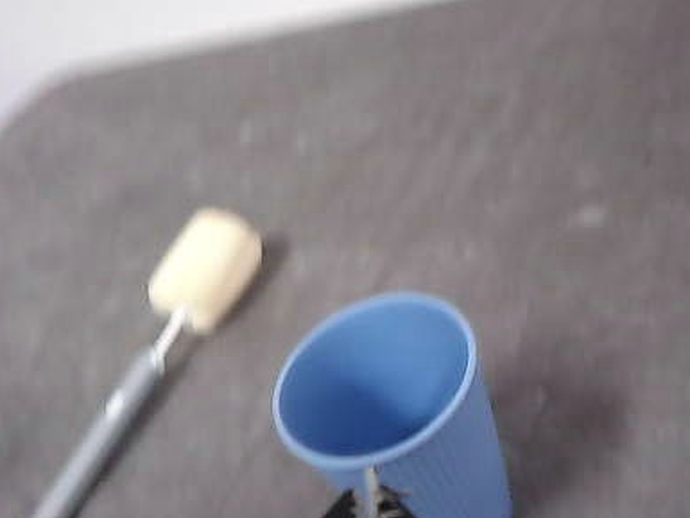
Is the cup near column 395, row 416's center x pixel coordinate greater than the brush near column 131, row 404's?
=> Yes
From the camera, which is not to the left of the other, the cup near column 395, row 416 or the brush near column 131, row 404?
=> The cup
